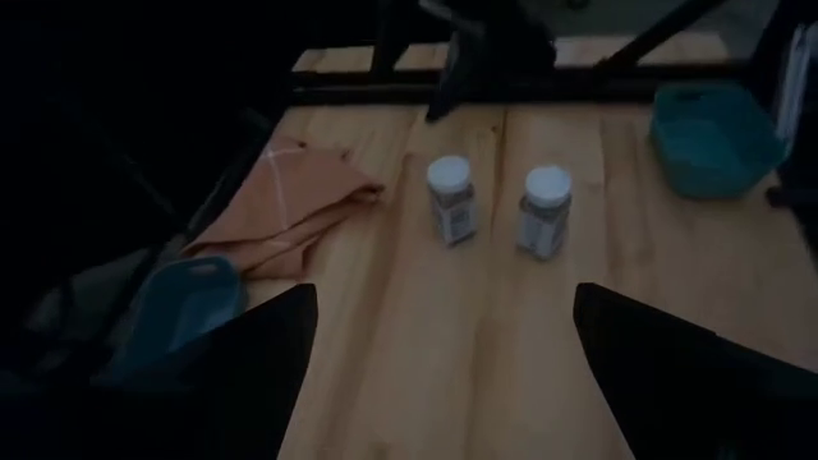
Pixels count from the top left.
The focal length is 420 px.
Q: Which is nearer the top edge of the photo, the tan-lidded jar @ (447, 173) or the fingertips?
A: The tan-lidded jar @ (447, 173) is closer to the top edge than the fingertips.
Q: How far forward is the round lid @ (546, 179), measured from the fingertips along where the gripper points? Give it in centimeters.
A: 30.7 cm.
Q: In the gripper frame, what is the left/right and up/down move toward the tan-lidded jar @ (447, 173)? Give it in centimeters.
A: To line the gripper up with the tan-lidded jar @ (447, 173) in its own frame, it should move 2.7 cm right and 3.4 cm down.
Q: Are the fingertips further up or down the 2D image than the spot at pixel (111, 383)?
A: In the 2D image, the fingertips appear further up.
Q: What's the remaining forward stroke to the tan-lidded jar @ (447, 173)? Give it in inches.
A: 13.3 in ahead.
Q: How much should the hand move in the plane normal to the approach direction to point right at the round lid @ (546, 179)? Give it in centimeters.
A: To line the gripper up with the round lid @ (546, 179) in its own frame, it should move 12.2 cm right and 3.4 cm down.
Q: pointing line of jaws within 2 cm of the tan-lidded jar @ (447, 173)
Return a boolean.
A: false
